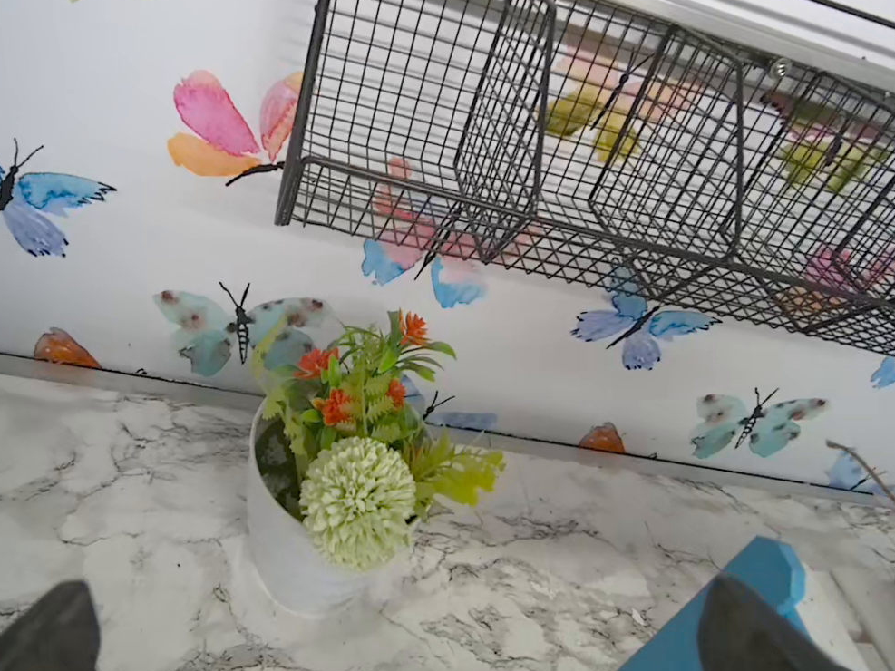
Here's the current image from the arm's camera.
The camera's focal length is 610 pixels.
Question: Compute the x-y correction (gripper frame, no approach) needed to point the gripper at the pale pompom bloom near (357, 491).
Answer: left by 16 mm, down by 166 mm

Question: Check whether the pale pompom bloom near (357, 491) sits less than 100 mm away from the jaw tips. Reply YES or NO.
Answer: NO

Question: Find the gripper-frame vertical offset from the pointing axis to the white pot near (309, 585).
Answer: down by 269 mm

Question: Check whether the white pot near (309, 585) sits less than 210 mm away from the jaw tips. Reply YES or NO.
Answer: NO

